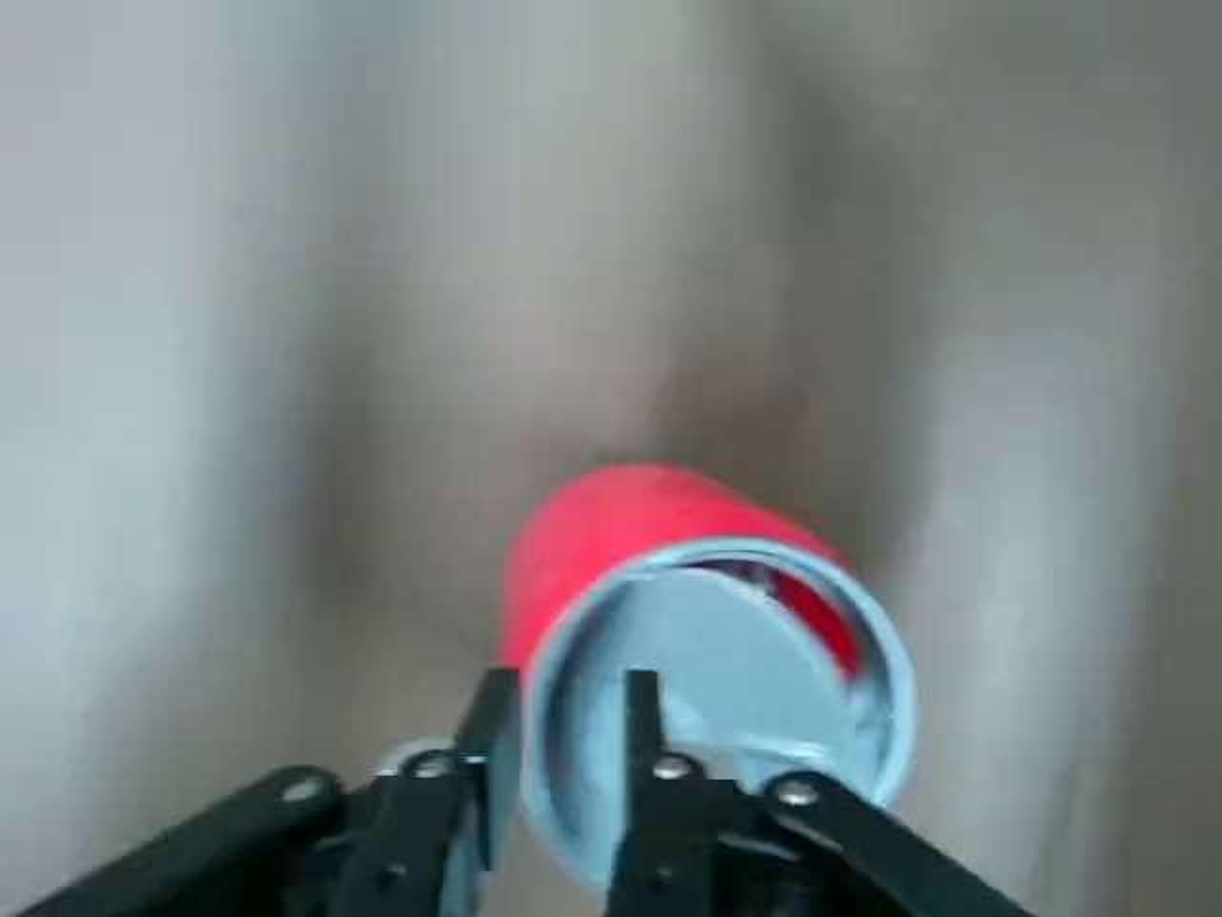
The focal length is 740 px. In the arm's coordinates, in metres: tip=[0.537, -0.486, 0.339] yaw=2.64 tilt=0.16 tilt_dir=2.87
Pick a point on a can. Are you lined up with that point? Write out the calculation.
Can: pixel (632, 533)
Spot straight below the gripper: (531, 498)
Error right in the image ≈ 0.041 m
Error up in the image ≈ 0.006 m (as if seen from straight overhead; perspective puts the point's pixel below the landing spot)
Image right, in the arm's axes = (cos(yaw), sin(yaw)) = (cos(2.64), sin(2.64)) = (-0.877, 0.481)
Image up, in the arm's axes = (-sin(yaw), cos(yaw)) = (-0.481, -0.877)
Move = error right * image right + error up * image up = 0.041 * (-0.877, 0.481) + 0.006 * (-0.481, -0.877) = (-0.039, 0.014) m
New position = tip + move = (0.537, -0.486) + (-0.039, 0.014) = (0.498, -0.472) m
Distance to move = sqrt((-0.039)^2 + 0.014^2) = 0.041 m
Lined up (within 0.02 m)? 0.041 >= 0.02, so no
